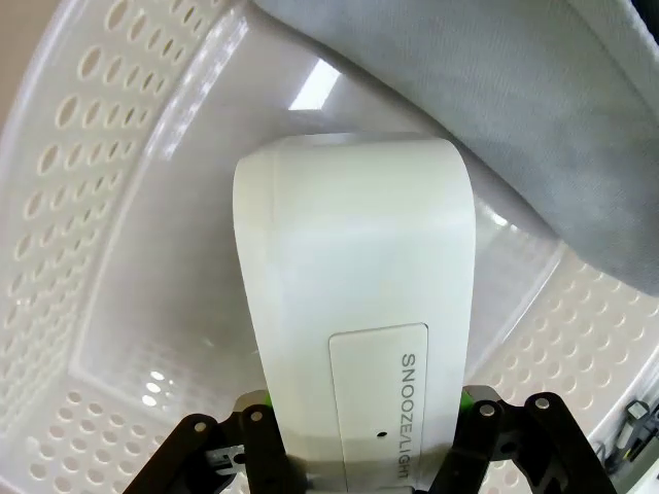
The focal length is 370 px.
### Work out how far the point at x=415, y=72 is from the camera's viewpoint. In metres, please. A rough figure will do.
The z-distance from the camera to the point at x=415, y=72 is 0.11 metres.

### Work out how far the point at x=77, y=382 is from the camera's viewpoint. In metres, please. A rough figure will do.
The z-distance from the camera to the point at x=77, y=382 is 0.15 metres.

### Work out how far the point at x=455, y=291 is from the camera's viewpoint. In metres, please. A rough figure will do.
The z-distance from the camera to the point at x=455, y=291 is 0.07 metres.

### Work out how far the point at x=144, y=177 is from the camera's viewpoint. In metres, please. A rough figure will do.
The z-distance from the camera to the point at x=144, y=177 is 0.13 metres.

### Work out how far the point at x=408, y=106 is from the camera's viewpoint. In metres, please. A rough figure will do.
The z-distance from the camera to the point at x=408, y=106 is 0.14 metres.

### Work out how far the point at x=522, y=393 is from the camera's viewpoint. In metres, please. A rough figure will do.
The z-distance from the camera to the point at x=522, y=393 is 0.16 metres.

